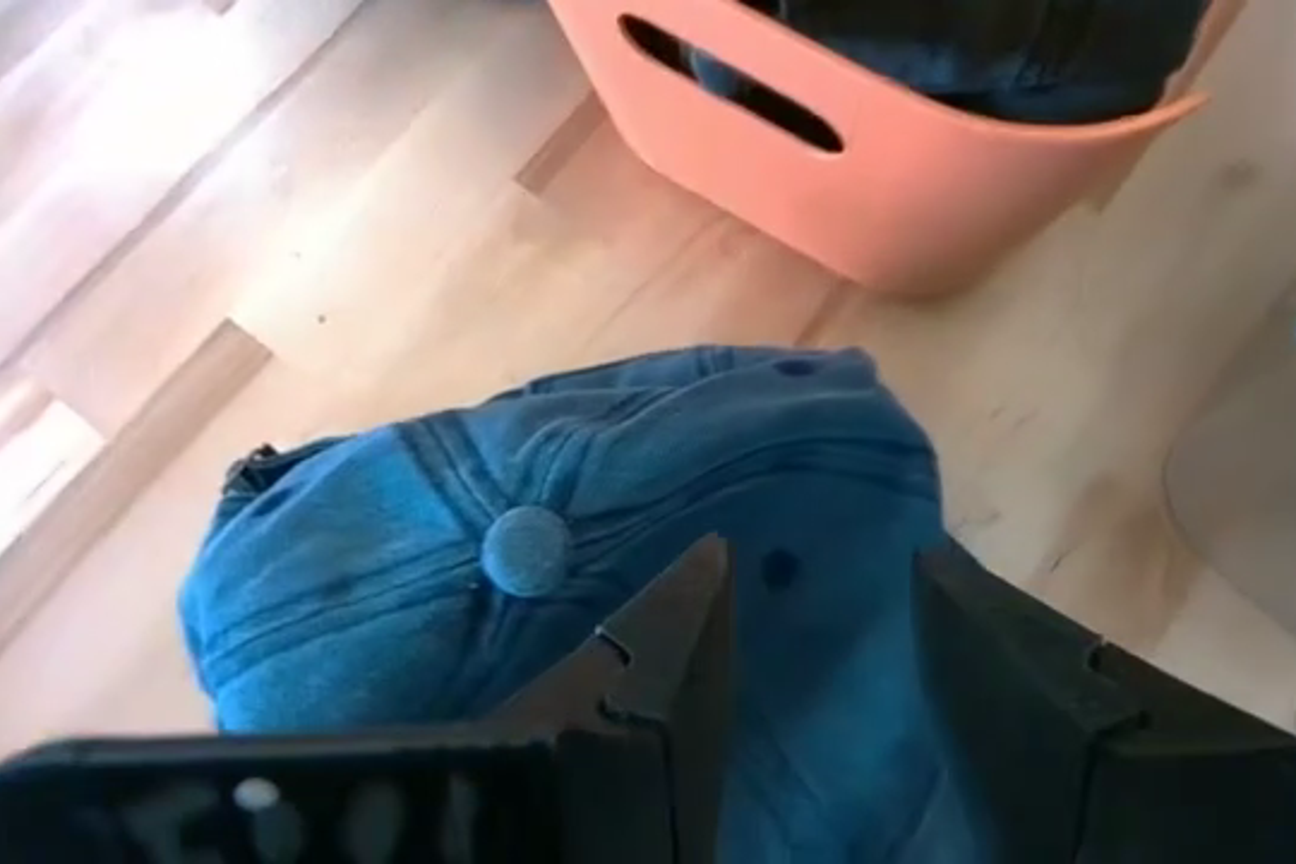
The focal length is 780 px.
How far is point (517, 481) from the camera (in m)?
0.160
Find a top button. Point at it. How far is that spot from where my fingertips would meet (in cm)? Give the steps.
Where the fingertips would meet: at (834, 576), depth ≈ 11.0 cm
Top button: at (524, 555), depth ≈ 15.3 cm
Forward = object depth - fingertip depth = 15.3 - 11.0 = 4.3 cm
Right of the fingertips ≈ -5.7 cm
Down from the fingertips ≈ 0.4 cm
Distance = √(forward² + right² + down²) = √(4.3² + (-5.7)² + 0.4²) = 7.2 cm
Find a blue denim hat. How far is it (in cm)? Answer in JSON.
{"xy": [433, 543], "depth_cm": 15.9}
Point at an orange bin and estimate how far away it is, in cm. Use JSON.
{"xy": [944, 181], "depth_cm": 17.4}
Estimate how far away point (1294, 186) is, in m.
0.295
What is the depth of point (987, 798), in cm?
8.1
